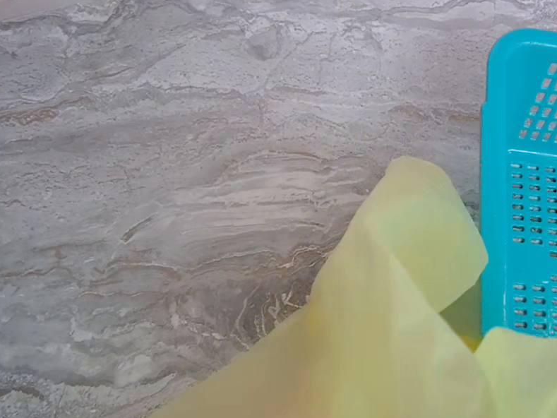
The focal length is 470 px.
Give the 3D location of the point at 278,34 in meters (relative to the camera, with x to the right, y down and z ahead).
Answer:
(0.004, -0.148, 0.443)

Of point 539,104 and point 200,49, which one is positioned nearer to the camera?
point 539,104

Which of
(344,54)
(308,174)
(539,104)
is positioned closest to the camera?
(539,104)

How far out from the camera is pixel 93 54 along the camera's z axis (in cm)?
45.7

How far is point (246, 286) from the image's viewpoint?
37.3 cm

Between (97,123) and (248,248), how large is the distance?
0.157 metres

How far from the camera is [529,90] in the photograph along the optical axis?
1.056ft

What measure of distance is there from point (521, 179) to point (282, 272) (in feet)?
0.683

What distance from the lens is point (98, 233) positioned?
40.2 centimetres

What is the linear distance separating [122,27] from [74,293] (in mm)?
215

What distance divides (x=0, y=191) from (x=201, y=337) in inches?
7.20

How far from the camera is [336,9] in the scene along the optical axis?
0.446m

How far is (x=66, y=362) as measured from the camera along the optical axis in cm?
37.4

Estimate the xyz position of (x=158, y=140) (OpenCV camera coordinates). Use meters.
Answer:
(-0.088, -0.052, 0.422)

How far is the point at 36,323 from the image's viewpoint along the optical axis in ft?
1.264

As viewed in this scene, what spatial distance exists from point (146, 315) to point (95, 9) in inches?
10.23

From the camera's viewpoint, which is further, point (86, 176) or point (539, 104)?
point (86, 176)

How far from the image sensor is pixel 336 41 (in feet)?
1.425

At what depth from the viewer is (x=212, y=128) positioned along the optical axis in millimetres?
419

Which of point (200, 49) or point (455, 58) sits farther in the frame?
point (200, 49)

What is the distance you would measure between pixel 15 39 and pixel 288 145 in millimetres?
241

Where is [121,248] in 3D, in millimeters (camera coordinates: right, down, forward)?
(-106, 25, 396)

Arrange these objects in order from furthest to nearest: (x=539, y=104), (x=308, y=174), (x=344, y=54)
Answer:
(x=344, y=54), (x=308, y=174), (x=539, y=104)
